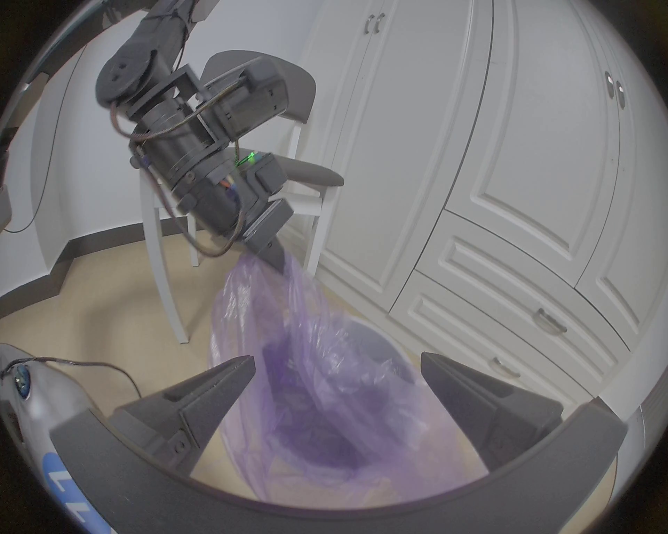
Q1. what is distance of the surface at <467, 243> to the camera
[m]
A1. 0.382 m

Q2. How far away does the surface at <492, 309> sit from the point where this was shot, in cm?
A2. 36.7 cm

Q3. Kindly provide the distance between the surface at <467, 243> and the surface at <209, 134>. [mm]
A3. 517 mm

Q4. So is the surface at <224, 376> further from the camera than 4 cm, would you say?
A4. yes

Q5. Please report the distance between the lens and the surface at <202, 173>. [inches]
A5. 4.7 in

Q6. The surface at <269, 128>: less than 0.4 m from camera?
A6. no

